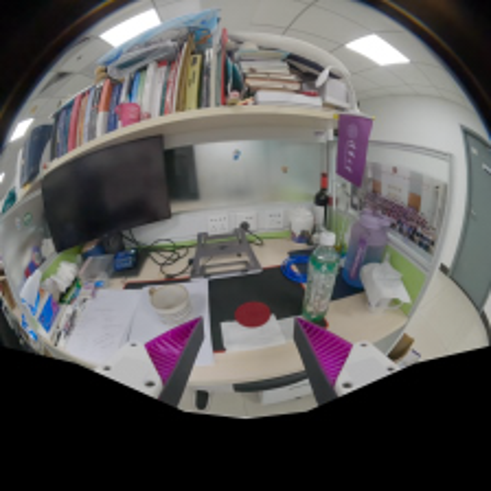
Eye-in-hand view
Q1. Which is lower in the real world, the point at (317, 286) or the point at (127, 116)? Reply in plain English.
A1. It's the point at (317, 286).

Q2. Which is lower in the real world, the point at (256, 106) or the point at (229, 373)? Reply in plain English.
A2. It's the point at (229, 373).

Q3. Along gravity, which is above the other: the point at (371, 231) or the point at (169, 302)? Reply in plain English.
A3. The point at (371, 231) is higher.

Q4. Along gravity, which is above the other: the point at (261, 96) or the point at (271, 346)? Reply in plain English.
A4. The point at (261, 96) is higher.

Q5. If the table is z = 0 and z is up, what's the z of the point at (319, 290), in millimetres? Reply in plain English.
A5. It's 105mm up.

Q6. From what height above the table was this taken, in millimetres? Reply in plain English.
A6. The camera is at 359mm.

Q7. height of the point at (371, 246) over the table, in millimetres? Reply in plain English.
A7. Its height is 147mm.

